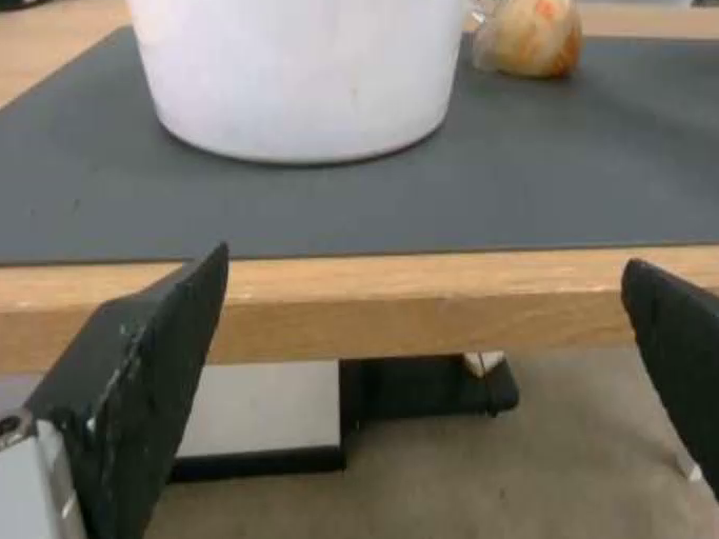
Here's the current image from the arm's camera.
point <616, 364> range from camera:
1446 mm
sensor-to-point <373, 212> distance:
257 mm
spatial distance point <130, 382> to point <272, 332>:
128 mm
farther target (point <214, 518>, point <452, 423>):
Point <452, 423>
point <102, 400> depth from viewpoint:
79 mm
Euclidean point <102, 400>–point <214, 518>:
1126 mm
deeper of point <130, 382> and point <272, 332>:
Point <272, 332>
